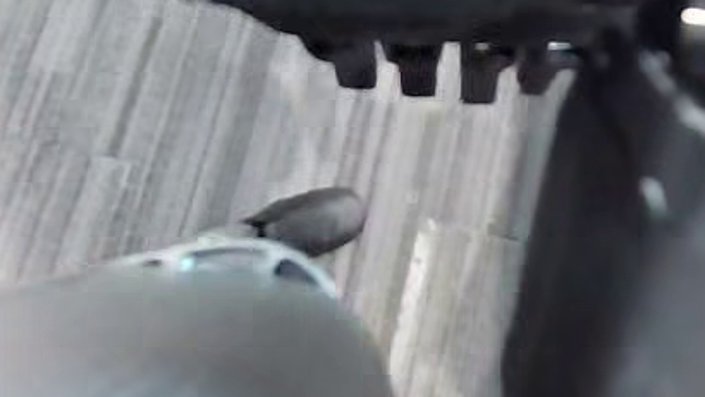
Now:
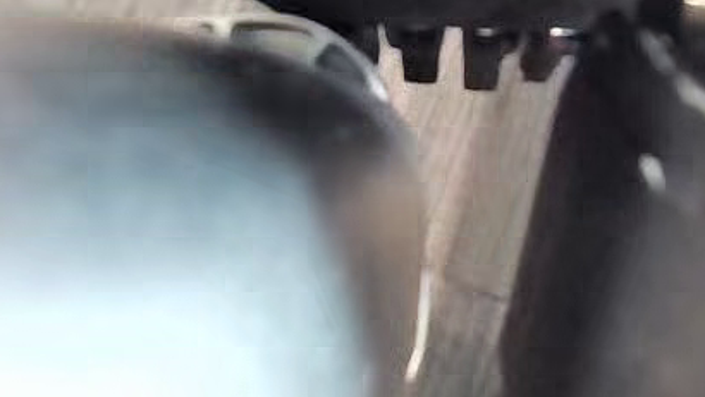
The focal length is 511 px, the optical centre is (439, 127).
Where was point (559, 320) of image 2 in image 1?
on the gripper
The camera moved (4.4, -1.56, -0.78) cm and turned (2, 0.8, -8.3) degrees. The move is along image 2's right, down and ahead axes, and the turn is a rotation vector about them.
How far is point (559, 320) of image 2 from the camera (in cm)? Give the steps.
In image 1: it moves with the camera, so can't triangulate
Depth by eye ≈ 6.2 cm
